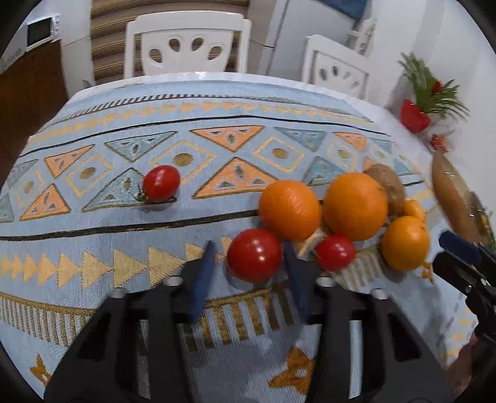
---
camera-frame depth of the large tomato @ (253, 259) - 3.9 in
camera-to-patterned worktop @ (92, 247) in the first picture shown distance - 4.0 in
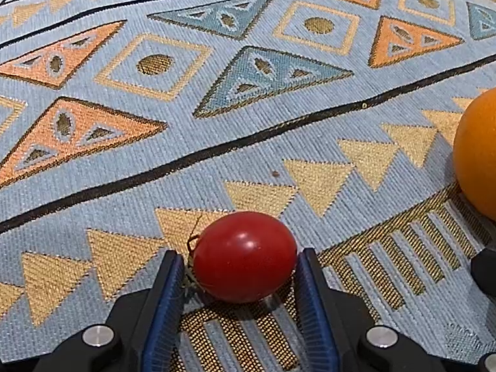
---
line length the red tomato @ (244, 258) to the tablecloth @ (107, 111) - 4.1 in
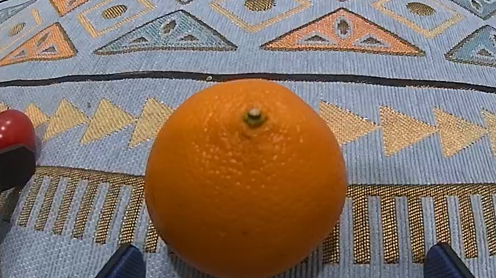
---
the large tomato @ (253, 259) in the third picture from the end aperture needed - 1.2 in
